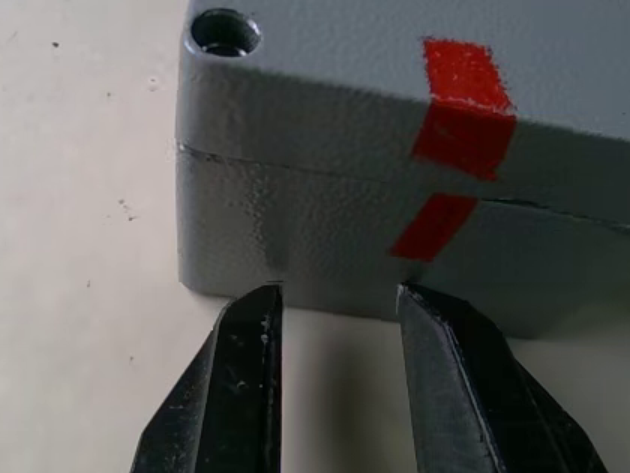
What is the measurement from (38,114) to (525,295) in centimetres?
10.4

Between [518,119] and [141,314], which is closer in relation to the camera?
[518,119]

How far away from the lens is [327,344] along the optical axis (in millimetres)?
111

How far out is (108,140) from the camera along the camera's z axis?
125 millimetres

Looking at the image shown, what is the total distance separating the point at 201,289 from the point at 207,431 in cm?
4.8

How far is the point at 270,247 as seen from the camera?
3.61 inches

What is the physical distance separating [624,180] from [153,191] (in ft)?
0.278

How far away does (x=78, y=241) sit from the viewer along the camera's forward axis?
0.112 metres

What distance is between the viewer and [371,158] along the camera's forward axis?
0.075 meters

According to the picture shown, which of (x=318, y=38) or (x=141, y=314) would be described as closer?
(x=318, y=38)

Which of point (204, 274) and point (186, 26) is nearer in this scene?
point (186, 26)

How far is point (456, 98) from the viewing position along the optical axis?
0.067 metres

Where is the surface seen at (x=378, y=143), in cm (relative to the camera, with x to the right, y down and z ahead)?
(0.8, -1.1, 7.3)

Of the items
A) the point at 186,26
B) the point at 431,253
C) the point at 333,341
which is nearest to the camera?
the point at 186,26

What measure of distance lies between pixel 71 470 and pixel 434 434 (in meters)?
0.058

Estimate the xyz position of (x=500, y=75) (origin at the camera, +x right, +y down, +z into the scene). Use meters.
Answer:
(0.022, -0.019, 0.071)

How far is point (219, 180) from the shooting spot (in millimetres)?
80

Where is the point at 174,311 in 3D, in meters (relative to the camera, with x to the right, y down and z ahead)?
(-0.026, 0.014, 0.108)

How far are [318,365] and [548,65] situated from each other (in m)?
0.063

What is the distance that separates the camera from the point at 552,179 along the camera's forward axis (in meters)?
0.078

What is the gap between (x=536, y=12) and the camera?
0.080 meters

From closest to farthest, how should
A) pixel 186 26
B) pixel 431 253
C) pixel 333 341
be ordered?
pixel 186 26 → pixel 431 253 → pixel 333 341

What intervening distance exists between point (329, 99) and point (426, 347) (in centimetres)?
3.9
